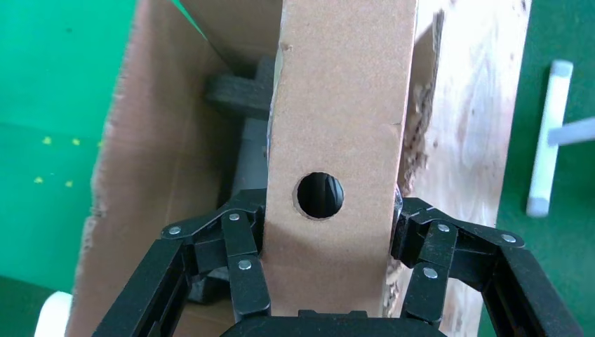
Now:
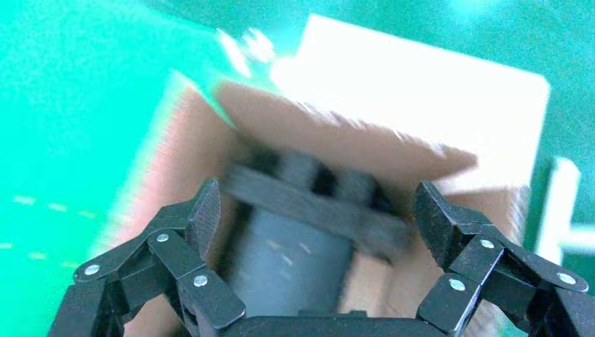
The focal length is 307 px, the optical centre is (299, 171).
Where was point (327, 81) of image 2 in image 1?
out of view
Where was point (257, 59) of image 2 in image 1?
out of view
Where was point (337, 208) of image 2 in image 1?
hidden
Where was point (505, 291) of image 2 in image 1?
on the gripper
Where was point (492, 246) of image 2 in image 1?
on the gripper
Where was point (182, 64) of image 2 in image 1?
out of view
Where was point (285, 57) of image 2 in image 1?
out of view
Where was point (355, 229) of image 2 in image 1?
hidden
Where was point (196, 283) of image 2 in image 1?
on the gripper
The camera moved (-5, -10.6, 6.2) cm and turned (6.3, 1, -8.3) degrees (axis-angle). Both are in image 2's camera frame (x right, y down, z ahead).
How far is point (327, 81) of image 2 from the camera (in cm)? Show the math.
Same point in image 1: out of view, so can't triangulate
Depth ≈ 46.8 cm
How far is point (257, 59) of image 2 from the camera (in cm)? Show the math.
Same point in image 1: out of view, so can't triangulate
Depth ≈ 47.8 cm
